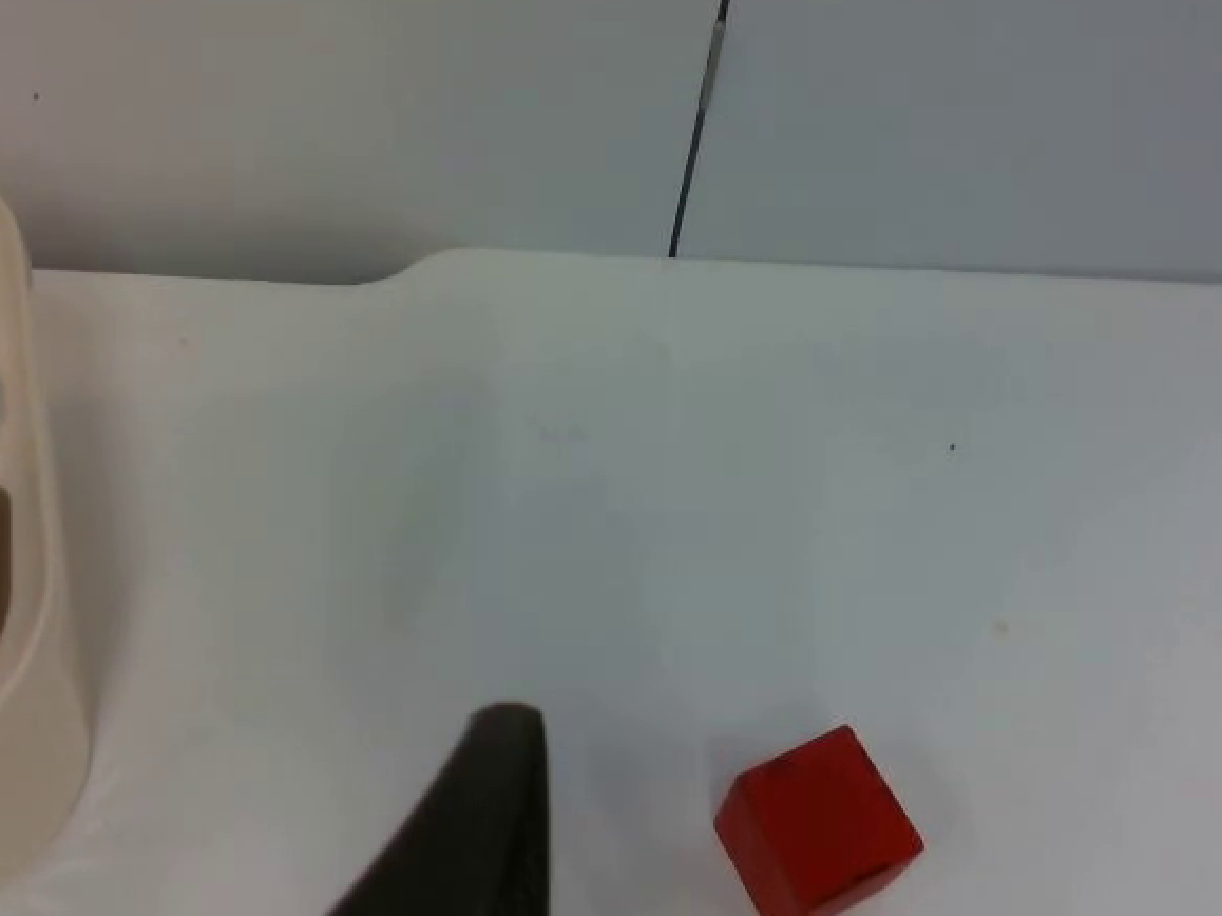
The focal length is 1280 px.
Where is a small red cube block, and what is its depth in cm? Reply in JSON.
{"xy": [813, 830], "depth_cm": 44.9}
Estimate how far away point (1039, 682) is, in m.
0.551
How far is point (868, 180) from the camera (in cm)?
63.5
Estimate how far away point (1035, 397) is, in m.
0.645
